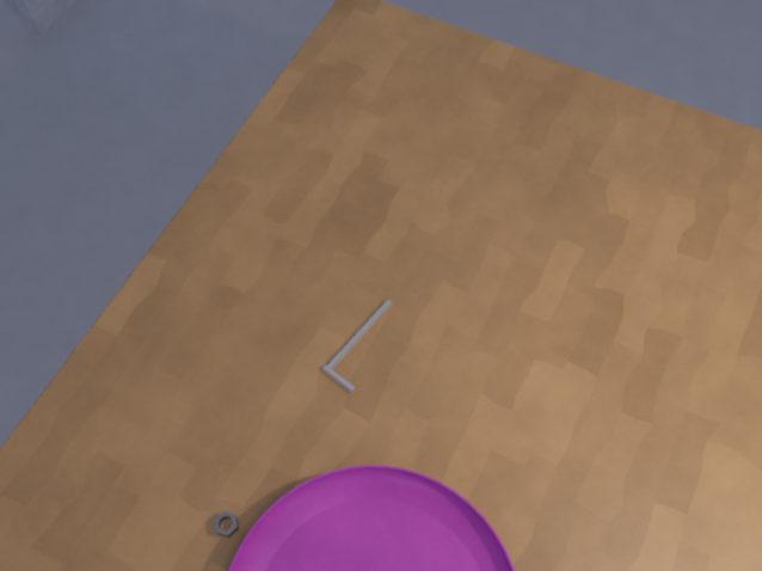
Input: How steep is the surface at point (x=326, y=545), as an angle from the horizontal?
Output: 0°
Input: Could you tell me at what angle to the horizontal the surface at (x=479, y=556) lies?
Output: 24°
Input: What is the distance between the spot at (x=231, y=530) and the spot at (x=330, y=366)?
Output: 0.150 m
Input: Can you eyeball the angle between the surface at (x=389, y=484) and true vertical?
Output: 56°
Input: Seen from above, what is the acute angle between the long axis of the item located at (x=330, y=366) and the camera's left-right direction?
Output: 51°
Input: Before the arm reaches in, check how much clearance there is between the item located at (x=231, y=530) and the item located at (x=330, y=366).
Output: 0.130 m
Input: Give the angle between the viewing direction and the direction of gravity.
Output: 29°
